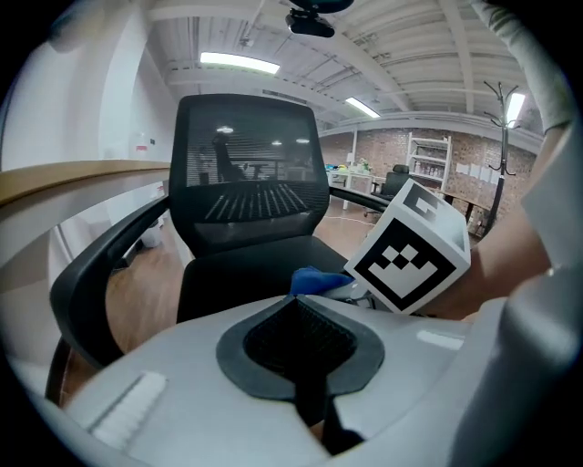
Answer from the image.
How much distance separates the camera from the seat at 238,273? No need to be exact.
14 inches
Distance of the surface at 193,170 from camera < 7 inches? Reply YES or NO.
NO
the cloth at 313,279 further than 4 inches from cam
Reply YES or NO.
YES
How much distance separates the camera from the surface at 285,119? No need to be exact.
16 inches
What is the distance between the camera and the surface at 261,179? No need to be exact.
16 inches
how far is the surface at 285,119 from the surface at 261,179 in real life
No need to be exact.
10 inches
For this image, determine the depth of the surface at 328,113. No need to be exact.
147 inches
